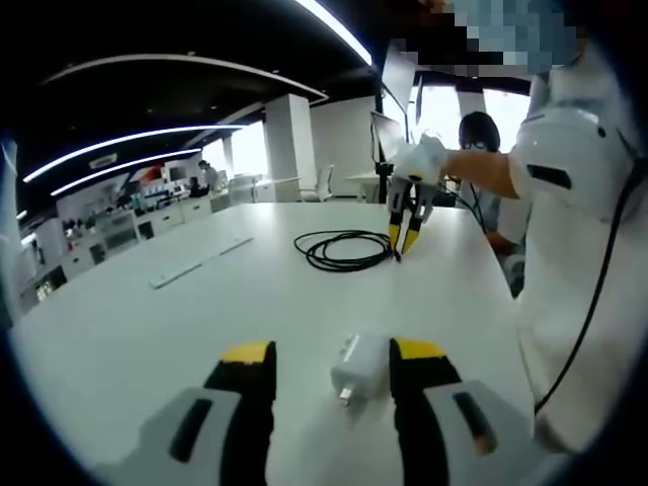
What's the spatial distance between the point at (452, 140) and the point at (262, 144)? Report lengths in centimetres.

448.1

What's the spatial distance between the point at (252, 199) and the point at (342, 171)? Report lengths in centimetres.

259.5

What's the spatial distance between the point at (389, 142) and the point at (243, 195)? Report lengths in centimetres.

229.3

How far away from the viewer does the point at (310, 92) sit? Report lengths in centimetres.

383.4

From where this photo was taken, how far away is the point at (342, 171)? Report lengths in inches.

185.4

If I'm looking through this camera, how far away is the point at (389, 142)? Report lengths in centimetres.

87.2

